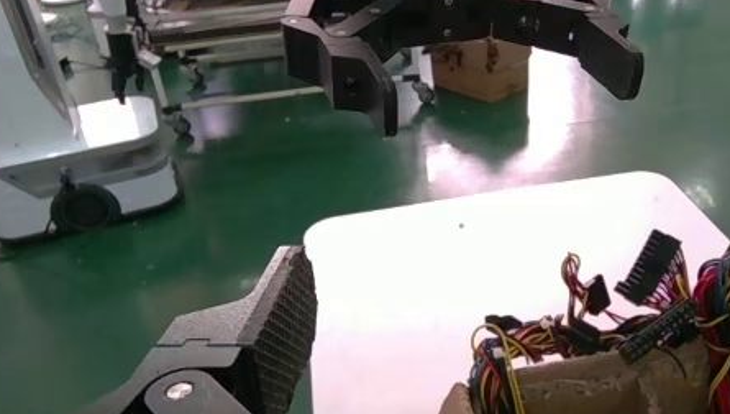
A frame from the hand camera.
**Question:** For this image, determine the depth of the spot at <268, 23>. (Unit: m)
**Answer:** 2.804 meters

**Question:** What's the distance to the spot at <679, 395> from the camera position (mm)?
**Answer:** 392 millimeters

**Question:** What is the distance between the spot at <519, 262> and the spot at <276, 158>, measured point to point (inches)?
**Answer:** 75.8 inches

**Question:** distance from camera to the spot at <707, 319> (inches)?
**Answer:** 14.7 inches

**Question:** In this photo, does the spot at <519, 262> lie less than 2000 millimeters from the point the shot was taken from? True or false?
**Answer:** true

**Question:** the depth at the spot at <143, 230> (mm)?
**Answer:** 2427 millimeters

